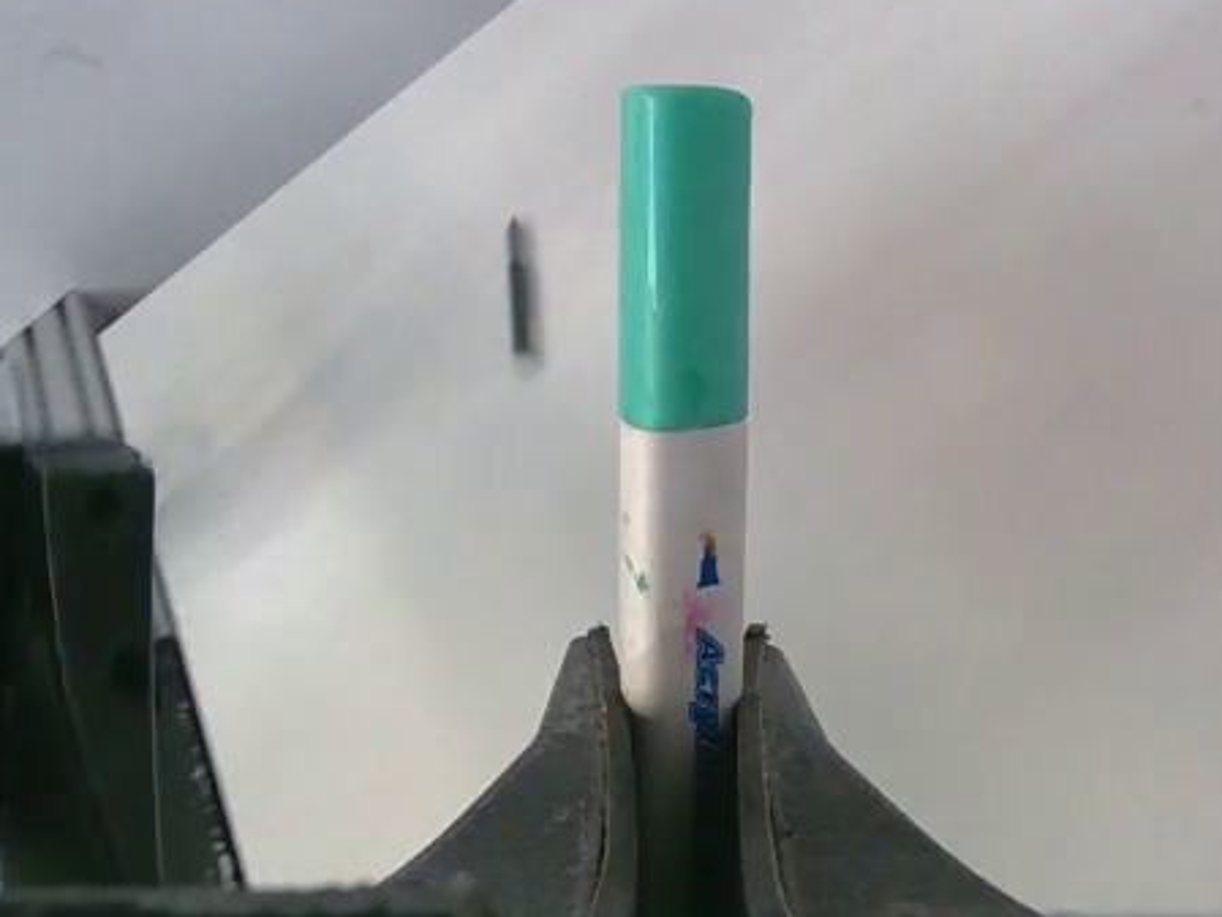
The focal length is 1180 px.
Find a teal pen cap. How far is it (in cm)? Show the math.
Location: (684, 257)
Endpoints: (684, 85), (684, 431)
Size in pixels = 431 - 85 = 346 px
Real size ≈ 3.1 cm
Distance = focal length * real size / size in pixels = 1180 * 3.1 / 346 = 10.6 cm
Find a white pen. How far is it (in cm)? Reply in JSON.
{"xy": [679, 575], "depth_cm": 11.0}
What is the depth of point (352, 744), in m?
0.512
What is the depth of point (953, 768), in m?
0.395
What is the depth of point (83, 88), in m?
0.753
